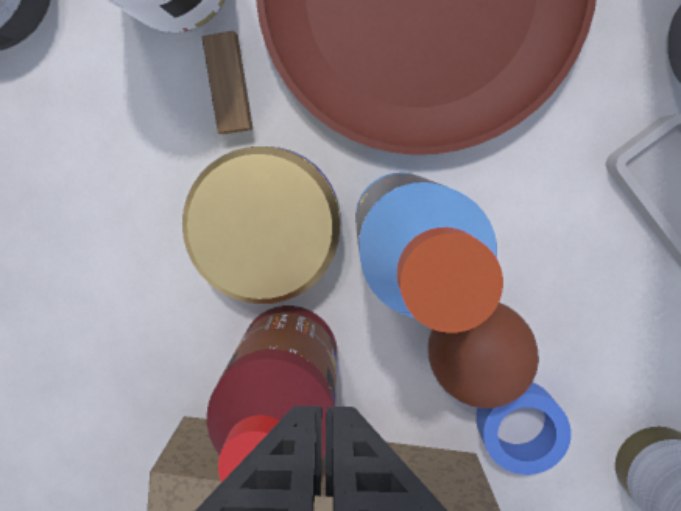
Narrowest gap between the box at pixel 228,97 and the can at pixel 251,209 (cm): 1
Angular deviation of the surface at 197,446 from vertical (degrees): 0
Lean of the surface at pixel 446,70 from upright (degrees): 90
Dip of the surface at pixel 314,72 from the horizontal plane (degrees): 24
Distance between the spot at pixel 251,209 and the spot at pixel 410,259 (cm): 14
